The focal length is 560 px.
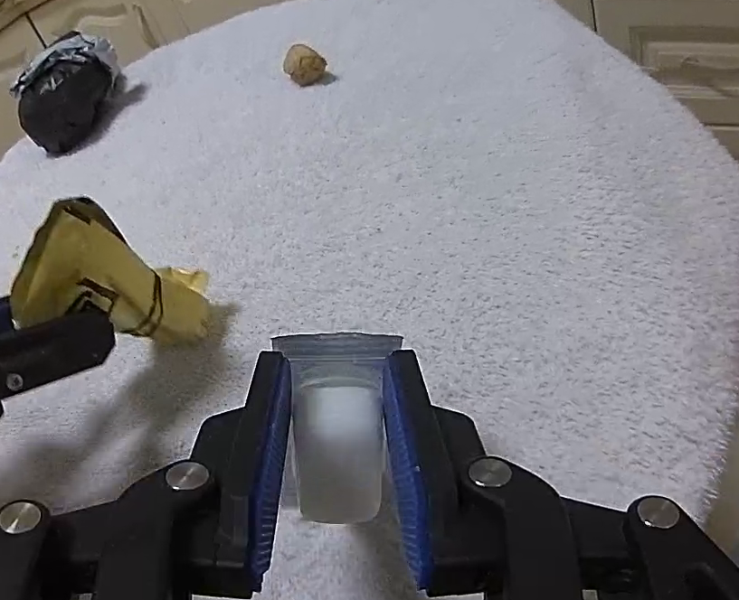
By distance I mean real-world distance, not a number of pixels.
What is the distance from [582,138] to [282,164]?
135 mm

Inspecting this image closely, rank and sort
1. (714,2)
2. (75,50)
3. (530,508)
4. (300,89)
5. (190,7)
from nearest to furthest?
(530,508)
(300,89)
(75,50)
(714,2)
(190,7)

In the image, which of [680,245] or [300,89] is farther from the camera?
[300,89]

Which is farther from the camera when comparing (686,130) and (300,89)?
(300,89)

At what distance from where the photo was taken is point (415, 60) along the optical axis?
10.87 inches

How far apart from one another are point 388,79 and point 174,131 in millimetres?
140

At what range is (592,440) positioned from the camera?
12.7 cm

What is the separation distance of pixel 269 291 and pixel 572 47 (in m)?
0.173

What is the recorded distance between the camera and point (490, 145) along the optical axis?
210 millimetres

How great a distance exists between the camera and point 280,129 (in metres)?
0.275

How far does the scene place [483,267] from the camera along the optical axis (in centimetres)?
17.4

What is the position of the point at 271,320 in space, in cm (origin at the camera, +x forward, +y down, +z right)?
(18.9, 0.7, -3.3)

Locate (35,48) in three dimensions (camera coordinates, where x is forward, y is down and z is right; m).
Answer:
(1.047, -0.575, -0.789)

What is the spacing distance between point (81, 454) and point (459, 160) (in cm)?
17.8

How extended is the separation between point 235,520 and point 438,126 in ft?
0.653

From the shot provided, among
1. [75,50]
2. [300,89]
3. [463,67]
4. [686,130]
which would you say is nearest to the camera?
[686,130]

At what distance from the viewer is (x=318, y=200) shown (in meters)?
0.225

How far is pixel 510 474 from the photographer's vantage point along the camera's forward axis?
79mm

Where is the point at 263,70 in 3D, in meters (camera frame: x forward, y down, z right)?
(0.334, -0.147, -0.068)

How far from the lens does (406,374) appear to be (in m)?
0.107

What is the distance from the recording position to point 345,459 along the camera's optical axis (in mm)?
111

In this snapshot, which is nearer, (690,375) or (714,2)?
(690,375)

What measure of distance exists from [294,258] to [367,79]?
0.418 feet
